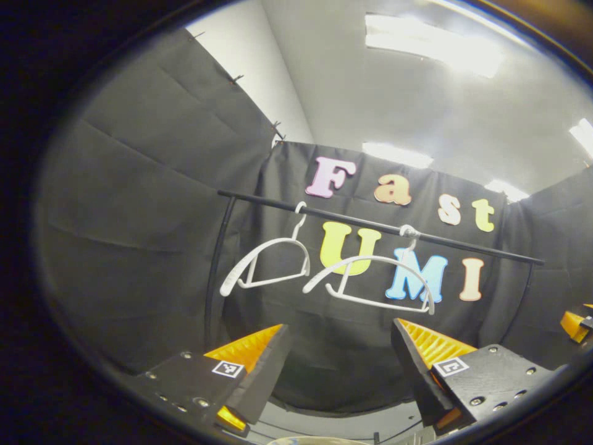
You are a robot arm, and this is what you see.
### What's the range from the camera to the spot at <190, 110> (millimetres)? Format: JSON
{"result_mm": 728}

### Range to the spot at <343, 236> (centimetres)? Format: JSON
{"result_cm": 90.0}

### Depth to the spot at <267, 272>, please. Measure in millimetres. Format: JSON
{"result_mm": 885}

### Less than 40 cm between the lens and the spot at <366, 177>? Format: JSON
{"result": false}

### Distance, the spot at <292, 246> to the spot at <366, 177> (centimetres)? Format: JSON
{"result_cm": 56.9}

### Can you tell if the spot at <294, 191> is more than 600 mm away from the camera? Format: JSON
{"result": true}

